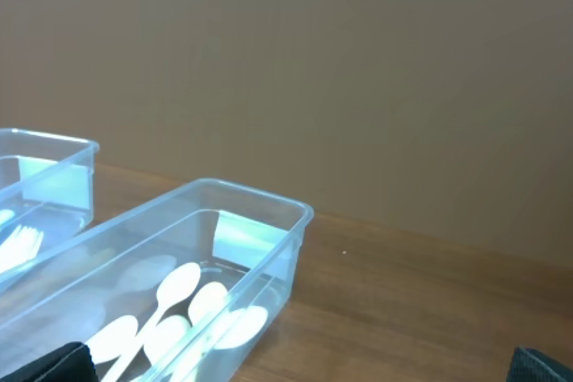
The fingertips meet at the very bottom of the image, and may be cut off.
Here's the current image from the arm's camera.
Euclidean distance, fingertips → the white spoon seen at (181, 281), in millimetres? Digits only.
337
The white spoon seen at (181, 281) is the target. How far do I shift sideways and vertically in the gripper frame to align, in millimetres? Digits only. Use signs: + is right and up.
[-118, -162]
